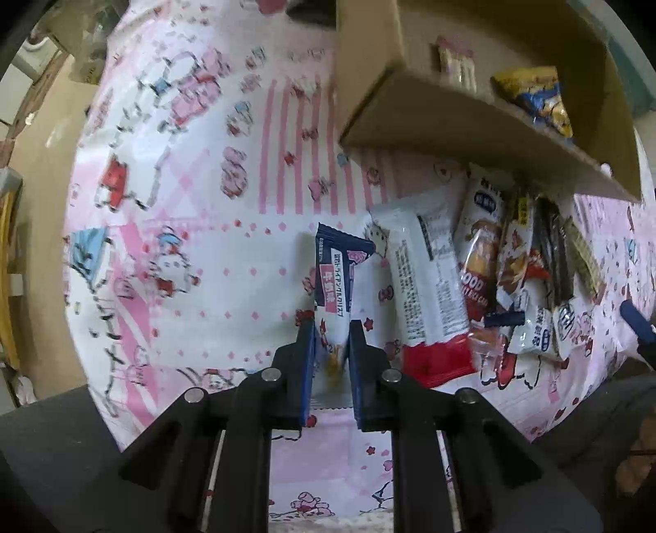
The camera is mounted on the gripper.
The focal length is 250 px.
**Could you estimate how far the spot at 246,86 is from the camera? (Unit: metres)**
Around 0.13m.

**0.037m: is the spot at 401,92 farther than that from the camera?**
yes

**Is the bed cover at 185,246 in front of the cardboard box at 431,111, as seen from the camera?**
no

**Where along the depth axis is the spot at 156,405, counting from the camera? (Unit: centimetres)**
Roughly 11cm from the viewpoint.

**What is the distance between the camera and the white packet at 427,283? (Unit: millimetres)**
The depth is 119mm.

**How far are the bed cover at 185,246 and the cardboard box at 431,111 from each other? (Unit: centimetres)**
Roughly 13cm in a straight line.

